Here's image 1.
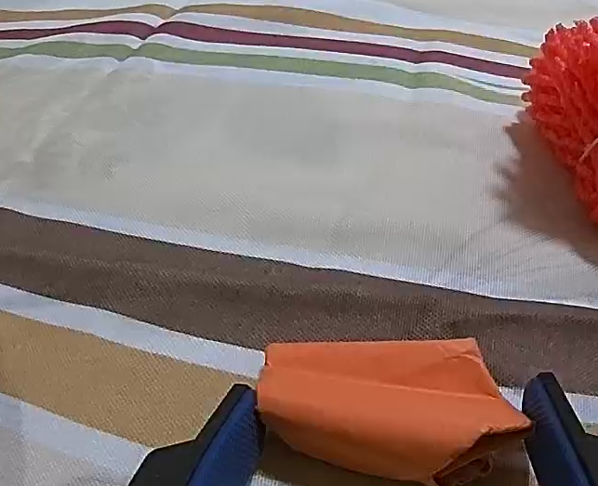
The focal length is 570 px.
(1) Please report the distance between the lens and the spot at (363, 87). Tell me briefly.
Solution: 21.6 centimetres.
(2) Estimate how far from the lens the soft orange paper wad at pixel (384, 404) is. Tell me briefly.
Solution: 11.0 centimetres or so.
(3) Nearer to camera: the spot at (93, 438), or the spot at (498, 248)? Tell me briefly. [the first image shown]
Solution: The spot at (93, 438) is in front.
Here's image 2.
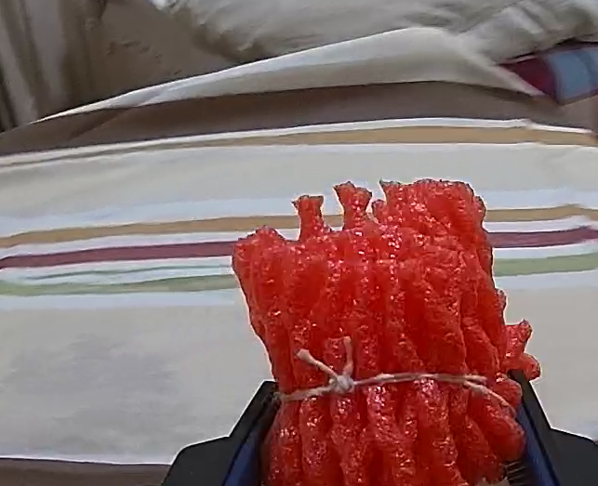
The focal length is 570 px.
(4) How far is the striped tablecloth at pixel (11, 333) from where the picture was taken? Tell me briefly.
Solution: About 24.3 centimetres.
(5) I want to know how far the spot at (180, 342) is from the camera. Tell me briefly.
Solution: 23.2 centimetres, roughly.
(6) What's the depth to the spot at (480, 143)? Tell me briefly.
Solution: 34.3 centimetres from the camera.
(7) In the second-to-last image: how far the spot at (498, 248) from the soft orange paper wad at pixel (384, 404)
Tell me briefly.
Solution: roughly 7.1 centimetres
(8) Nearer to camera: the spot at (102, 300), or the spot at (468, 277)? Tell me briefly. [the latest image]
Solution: Looks like the spot at (468, 277).
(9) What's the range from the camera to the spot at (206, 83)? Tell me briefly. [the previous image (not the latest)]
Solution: Looks like 22.2 centimetres.
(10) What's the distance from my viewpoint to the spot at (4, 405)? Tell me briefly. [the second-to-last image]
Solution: Looks like 13.2 centimetres.
